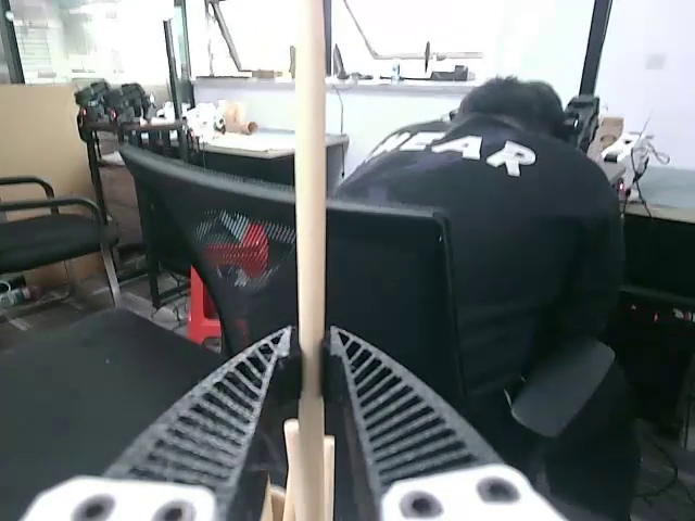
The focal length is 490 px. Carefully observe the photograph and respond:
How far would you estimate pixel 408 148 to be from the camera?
78.8 centimetres

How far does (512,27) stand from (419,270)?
6.174 ft

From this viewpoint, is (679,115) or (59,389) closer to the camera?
(59,389)

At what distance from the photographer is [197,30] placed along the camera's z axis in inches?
106.72

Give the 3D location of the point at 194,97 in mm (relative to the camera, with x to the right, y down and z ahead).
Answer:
(-842, -908, 2843)

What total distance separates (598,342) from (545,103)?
433 millimetres

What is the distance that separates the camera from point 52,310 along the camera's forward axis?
6.661 ft

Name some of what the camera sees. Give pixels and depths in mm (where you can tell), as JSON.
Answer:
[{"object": "mesh-backed office chair", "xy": [380, 272]}, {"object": "cluttered desk", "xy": [273, 140], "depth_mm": 2212}, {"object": "black armchair", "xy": [43, 232], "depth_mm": 1721}]

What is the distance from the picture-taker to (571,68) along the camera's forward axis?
1835 mm

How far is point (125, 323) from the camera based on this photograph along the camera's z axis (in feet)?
1.979

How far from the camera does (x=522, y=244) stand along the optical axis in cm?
67.5

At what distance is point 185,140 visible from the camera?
7.105 feet

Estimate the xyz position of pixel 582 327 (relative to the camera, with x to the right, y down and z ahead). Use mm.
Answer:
(377, 113, 773)

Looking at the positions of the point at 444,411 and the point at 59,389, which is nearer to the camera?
the point at 444,411

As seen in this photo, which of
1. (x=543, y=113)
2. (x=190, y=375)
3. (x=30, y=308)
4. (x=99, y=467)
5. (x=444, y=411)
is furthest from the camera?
(x=30, y=308)

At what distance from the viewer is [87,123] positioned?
1989mm

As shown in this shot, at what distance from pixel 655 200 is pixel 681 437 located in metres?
0.712

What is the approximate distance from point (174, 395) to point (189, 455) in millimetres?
430
